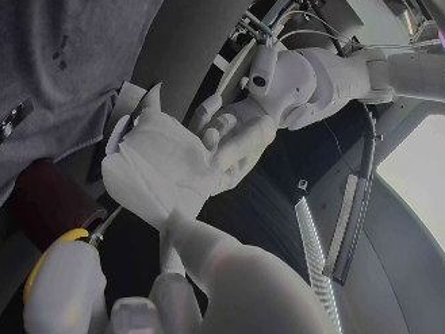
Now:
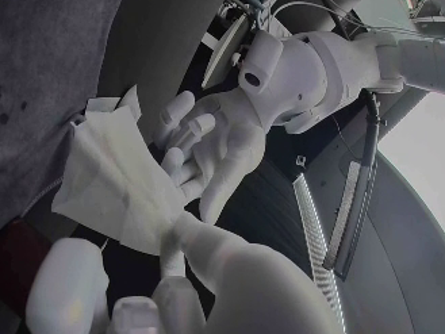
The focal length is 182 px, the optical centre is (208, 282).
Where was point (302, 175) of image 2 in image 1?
[303, 198]
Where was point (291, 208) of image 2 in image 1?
[292, 229]
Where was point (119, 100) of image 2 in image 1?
[146, 92]
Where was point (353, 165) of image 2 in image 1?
[351, 178]
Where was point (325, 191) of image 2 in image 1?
[325, 213]
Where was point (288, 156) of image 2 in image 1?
[291, 182]
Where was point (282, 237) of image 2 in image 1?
[282, 255]
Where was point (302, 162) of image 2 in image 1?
[304, 186]
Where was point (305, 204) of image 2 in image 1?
[305, 225]
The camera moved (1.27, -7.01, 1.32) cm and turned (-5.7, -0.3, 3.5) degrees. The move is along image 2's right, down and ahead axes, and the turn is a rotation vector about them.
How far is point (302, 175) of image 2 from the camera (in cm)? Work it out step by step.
In image 1: (303, 198)
Lens distortion: too large to triangulate
Estimated depth: about 201.9 cm
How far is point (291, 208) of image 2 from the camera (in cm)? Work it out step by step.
In image 1: (292, 229)
Lens distortion: too large to triangulate
Estimated depth: about 176.1 cm
